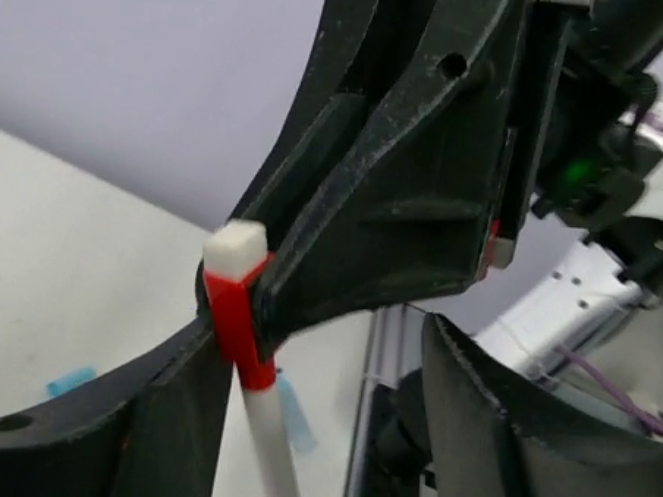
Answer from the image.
estimated depth of point 465,167: 16.2 cm
estimated depth of point 522,428: 7.6 cm
estimated depth of point 558,125: 25.3 cm
estimated depth of point 258,378: 13.2 cm
estimated depth of point 402,97: 13.9 cm
estimated depth of point 8,194: 70.0 cm
